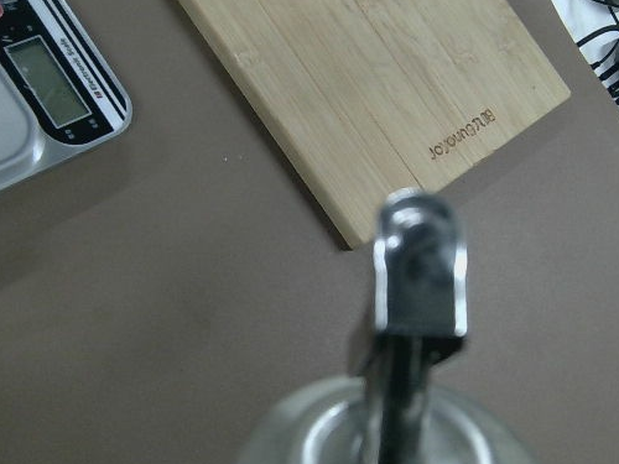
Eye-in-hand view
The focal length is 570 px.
Pixel [313, 332] is at a depth of 35.6 cm.
Behind pixel [202, 403], at a greater camera distance, sits pixel [612, 448], by 8.4 cm.
The nearer to the camera, of pixel [618, 280] and pixel [26, 41], is pixel [26, 41].
